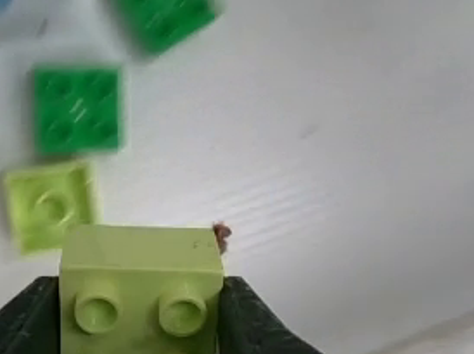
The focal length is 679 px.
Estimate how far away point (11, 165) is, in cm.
26.4
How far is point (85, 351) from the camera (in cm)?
13.9
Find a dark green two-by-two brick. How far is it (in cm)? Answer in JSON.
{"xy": [77, 109], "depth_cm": 24.7}
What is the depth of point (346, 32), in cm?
28.9
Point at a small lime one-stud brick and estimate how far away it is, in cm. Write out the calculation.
Position in the image: (52, 209)
Edge pixels: (7, 214), (98, 198)
Size in pixels = √((98 - 7)² + (214 - 198)²) = 92 px
Physical size ≈ 3.3 cm
Depth = focal length · physical size / size in pixels = 679 · 3.3 / 92 = 24.4 cm
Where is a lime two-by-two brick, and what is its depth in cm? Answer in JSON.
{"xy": [139, 320], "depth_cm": 13.7}
